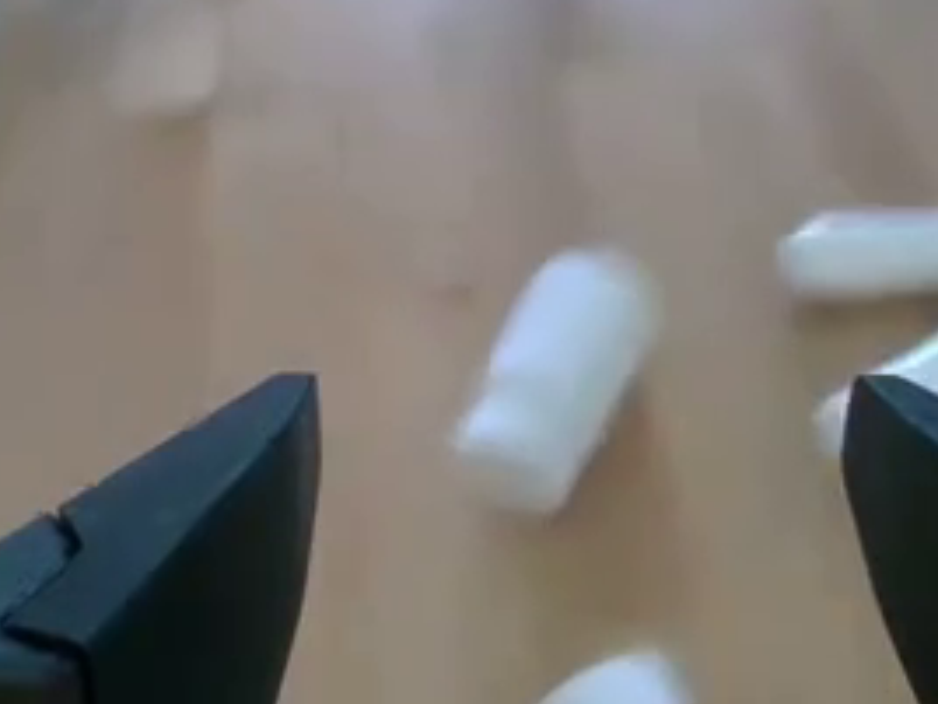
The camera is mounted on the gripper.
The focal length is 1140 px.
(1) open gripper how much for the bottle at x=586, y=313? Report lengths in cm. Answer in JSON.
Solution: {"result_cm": 4.0}
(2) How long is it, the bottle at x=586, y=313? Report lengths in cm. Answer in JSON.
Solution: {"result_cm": 8.4}
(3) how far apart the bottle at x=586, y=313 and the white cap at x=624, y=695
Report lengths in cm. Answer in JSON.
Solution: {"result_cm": 11.2}
